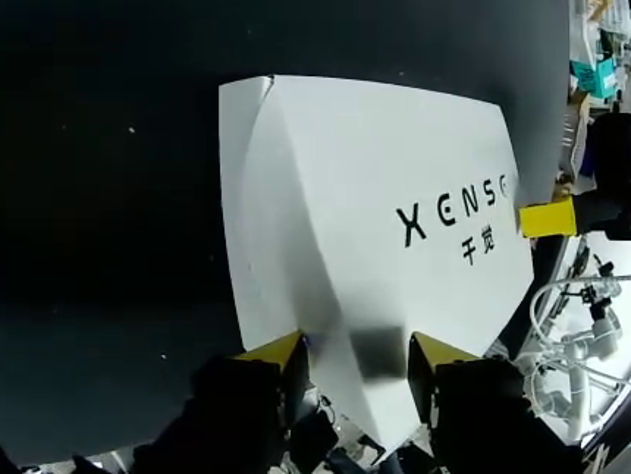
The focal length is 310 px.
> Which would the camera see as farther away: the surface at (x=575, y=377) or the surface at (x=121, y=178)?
the surface at (x=575, y=377)
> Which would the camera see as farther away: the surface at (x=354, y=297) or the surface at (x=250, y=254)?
the surface at (x=250, y=254)
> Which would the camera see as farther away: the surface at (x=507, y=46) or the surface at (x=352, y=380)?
the surface at (x=507, y=46)
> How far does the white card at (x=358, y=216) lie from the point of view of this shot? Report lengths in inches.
around 4.5 in
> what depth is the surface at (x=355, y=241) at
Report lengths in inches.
around 4.4 in
